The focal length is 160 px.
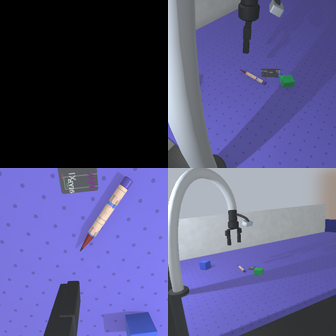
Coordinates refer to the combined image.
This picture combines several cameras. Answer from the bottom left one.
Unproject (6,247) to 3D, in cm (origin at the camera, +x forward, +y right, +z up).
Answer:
(28.2, -12.9, 0.7)

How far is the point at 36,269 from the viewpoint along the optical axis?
0.978 ft

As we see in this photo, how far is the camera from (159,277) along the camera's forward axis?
11.91 inches

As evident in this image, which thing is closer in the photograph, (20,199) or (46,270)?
(20,199)

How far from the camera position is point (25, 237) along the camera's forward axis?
0.27 m

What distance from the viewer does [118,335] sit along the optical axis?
366mm

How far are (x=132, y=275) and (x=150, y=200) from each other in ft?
0.44

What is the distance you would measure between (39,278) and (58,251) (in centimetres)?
6.5

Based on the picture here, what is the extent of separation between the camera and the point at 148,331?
295mm

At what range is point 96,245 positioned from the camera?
27.8 centimetres

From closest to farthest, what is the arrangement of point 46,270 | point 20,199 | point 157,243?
point 20,199, point 157,243, point 46,270

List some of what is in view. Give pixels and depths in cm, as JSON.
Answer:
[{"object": "block", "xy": [140, 328], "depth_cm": 30.4}, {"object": "marker", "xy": [107, 210], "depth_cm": 23.9}]

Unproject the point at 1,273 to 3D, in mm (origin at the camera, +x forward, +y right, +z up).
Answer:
(302, -146, -39)

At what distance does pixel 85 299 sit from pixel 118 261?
0.10 metres

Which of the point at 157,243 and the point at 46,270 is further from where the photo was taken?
the point at 46,270

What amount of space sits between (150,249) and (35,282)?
21.5cm

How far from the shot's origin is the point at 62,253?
28.4 centimetres

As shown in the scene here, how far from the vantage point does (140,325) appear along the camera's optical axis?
0.31 meters
